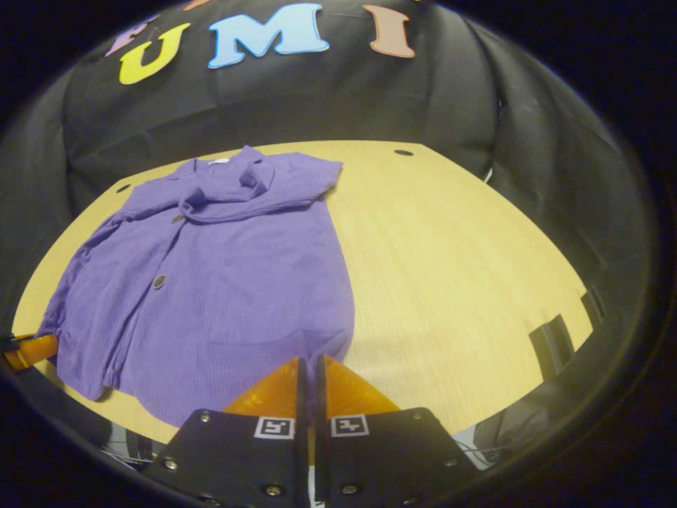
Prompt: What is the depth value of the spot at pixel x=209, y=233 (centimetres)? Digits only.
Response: 24.7

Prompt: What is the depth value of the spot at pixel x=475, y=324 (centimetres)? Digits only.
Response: 18.1

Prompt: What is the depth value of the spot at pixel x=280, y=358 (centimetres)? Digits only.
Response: 14.8

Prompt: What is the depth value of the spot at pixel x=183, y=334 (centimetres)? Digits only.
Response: 14.9

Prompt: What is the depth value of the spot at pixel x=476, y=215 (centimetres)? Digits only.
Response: 32.1

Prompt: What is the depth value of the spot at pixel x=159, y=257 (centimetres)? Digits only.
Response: 20.7

